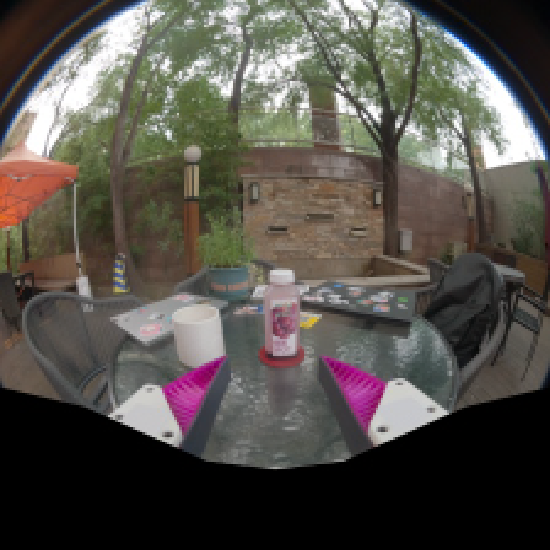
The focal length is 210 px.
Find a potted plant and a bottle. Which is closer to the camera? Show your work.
Potted plant: at (227, 254), depth ≈ 67.8 cm
Bottle: at (281, 298), depth ≈ 36.4 cm
Compare the depths: 36.4 < 67.8
Closer: bottle
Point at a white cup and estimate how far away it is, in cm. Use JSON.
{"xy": [197, 330], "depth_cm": 32.4}
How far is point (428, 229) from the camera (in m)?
3.778
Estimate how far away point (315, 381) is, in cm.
30.9
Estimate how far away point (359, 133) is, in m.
3.119
